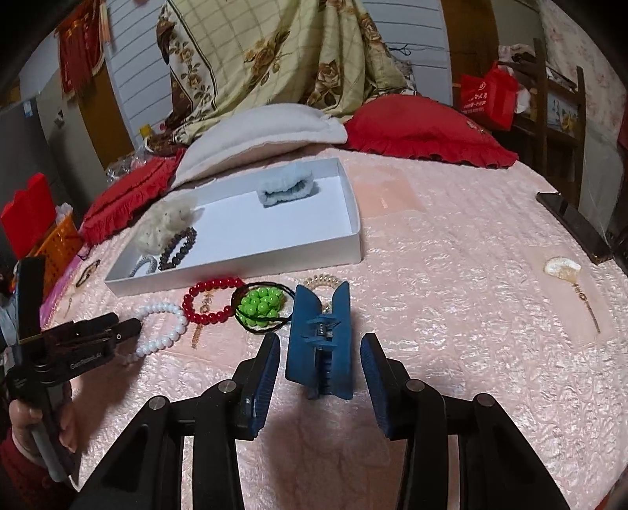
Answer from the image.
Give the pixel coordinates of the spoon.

I don't see any spoon in this image.

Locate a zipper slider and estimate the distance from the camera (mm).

I can't spot any zipper slider.

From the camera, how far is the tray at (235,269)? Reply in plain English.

The depth at the tray at (235,269) is 220 mm.

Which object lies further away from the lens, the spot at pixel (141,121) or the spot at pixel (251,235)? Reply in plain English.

Comparing how far the spot at pixel (141,121) and the spot at pixel (251,235) are from the camera, the farther is the spot at pixel (141,121).

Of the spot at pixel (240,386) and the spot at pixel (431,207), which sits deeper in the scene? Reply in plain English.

Checking the spot at pixel (240,386) against the spot at pixel (431,207), the farther from the camera turns out to be the spot at pixel (431,207).

